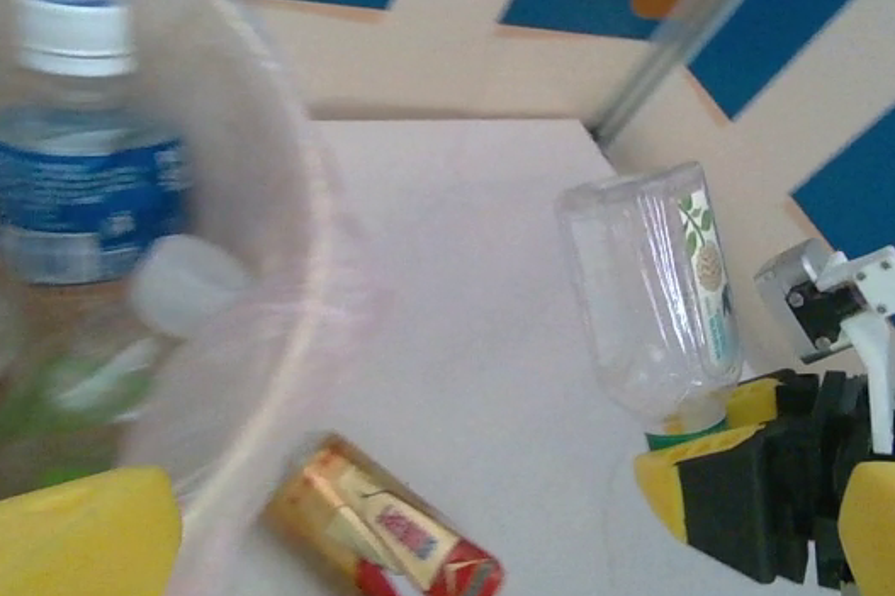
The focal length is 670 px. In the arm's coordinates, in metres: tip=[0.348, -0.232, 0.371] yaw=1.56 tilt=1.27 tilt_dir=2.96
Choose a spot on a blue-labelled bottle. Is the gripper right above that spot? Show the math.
Blue-labelled bottle: pixel (73, 133)
Where the gripper would land: below the image
Offset right in the image ≈ -0.107 m
Offset up in the image ≈ 0.138 m
Image right, in the arm's axes = (cos(yaw), sin(yaw)) = (cos(1.56), sin(1.56)) = (0.011, 1.000)
Image up, in the arm's axes = (-sin(yaw), cos(yaw)) = (-1.000, 0.011)
Move = offset right * image right + offset up * image up = -0.107 * (0.011, 1.000) + 0.138 * (-1.000, 0.011) = (-0.139, -0.105) m
Target = tip + move = (0.348, -0.232) + (-0.139, -0.105) = (0.209, -0.337) m
Distance to move = sqrt((-0.139)^2 + (-0.105)^2) = 0.174 m
Lined up (within 0.02 m)? 0.174 >= 0.02, so no
